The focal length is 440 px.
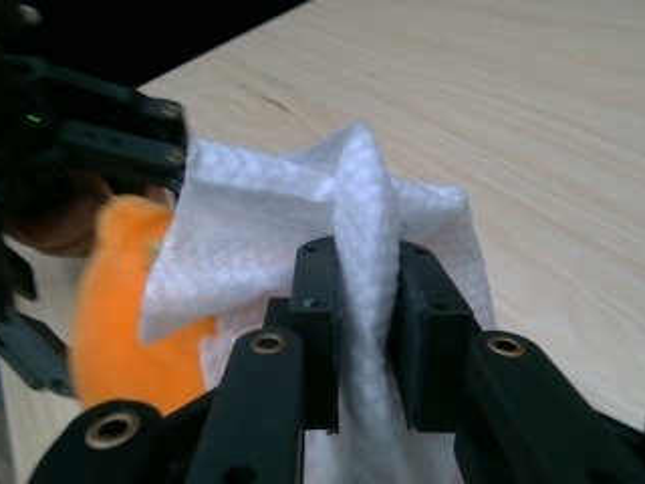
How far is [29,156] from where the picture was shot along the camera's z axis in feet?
0.54

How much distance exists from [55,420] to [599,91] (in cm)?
38.9

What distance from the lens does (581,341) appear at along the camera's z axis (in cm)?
19.0

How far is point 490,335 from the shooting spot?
69 mm

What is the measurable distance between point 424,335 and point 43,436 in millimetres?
224

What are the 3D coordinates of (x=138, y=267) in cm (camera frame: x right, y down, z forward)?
(-4.7, 0.6, 11.0)

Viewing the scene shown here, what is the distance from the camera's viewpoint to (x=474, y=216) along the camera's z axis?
0.823 feet

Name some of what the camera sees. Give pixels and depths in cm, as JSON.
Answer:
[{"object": "orange toy", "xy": [127, 303], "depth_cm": 10.4}]

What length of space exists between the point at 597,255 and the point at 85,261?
30.8cm

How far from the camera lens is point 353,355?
3.29 inches

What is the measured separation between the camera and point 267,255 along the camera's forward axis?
102 millimetres

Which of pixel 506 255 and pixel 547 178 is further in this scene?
pixel 547 178

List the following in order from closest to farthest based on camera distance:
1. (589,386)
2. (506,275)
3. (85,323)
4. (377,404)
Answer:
(377,404) < (85,323) < (589,386) < (506,275)

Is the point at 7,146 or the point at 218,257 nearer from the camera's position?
the point at 218,257

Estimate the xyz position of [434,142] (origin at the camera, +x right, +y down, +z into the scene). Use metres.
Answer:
(0.078, -0.069, 0.304)

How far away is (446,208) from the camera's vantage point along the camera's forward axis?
10.3 centimetres

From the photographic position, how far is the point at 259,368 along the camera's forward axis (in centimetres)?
6.2
